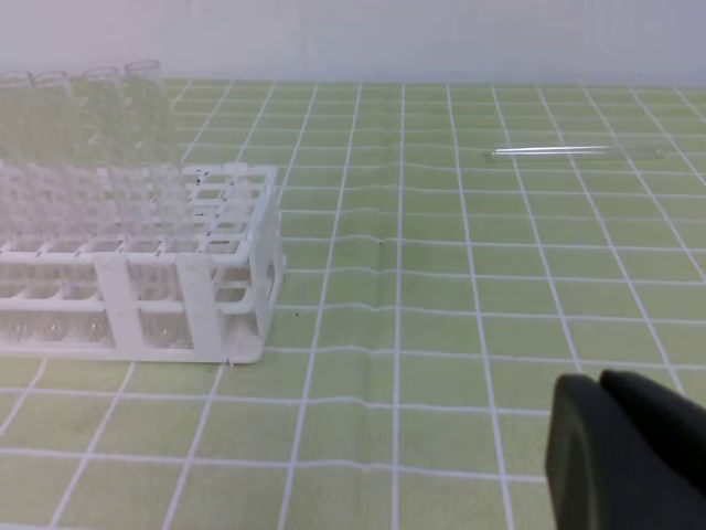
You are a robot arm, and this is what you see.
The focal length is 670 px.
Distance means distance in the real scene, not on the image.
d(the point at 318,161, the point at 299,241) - 13.5 centimeters.
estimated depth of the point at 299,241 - 46.6 centimeters.
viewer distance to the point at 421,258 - 44.5 centimeters.
